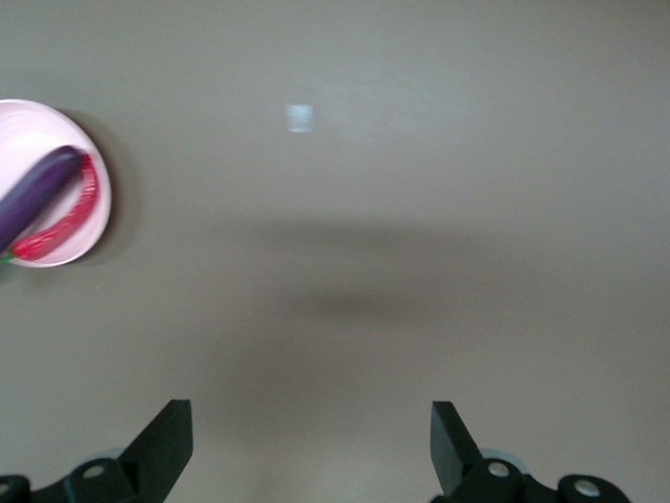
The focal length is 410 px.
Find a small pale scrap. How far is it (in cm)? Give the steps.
Pixel: (298, 114)
Endpoints: (299, 104), (299, 132)
Apparent size = 132 − 104 = 28 px
Real size ≈ 3.2 cm
Distance = focal length × real size ÷ apparent size = 410 × 3.2 ÷ 28 = 46.9 cm
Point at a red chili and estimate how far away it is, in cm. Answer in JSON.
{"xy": [34, 246], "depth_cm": 50.3}
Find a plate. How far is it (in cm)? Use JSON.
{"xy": [34, 128], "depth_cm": 48.4}
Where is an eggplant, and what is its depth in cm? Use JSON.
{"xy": [54, 170], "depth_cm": 47.0}
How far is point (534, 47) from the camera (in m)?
0.436
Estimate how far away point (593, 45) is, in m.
0.432
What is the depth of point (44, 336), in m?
0.562
